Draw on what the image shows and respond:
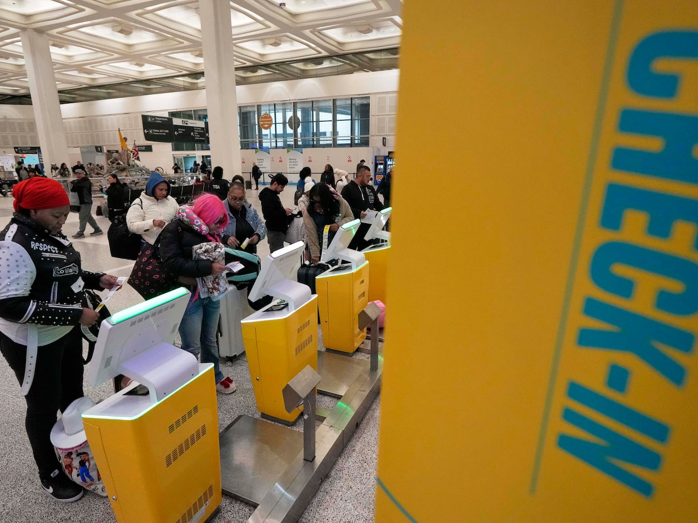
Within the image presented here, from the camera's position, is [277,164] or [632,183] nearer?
[632,183]

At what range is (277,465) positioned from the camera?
232 cm

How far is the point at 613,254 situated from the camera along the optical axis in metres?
0.47

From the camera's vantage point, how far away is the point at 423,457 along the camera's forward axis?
0.77 m

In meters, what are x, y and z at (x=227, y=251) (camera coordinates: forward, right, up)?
(3.22, -0.99, 0.08)

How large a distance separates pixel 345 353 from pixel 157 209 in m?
2.44

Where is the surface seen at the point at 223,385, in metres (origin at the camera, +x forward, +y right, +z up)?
(3.09, -0.98, -0.97)

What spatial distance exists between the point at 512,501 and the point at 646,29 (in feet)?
2.33

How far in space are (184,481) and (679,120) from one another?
204cm

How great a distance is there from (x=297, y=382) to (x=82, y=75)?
98.7 feet

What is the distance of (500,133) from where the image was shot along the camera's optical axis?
54cm

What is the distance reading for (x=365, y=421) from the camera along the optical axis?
9.17ft

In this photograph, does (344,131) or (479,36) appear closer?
(479,36)

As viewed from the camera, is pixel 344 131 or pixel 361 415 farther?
pixel 344 131

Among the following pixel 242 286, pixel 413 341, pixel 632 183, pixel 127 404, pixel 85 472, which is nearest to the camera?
pixel 632 183

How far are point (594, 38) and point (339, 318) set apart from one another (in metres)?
3.25

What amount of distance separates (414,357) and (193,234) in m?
2.09

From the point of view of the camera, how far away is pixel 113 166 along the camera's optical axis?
53.9 feet

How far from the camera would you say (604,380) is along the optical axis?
1.68 feet

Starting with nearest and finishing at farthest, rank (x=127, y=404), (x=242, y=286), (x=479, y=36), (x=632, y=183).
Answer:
(x=632, y=183) → (x=479, y=36) → (x=127, y=404) → (x=242, y=286)

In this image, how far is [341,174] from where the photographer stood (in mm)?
7079

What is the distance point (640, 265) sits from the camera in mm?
456

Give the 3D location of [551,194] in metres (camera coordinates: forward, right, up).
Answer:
(0.51, 0.27, 0.09)
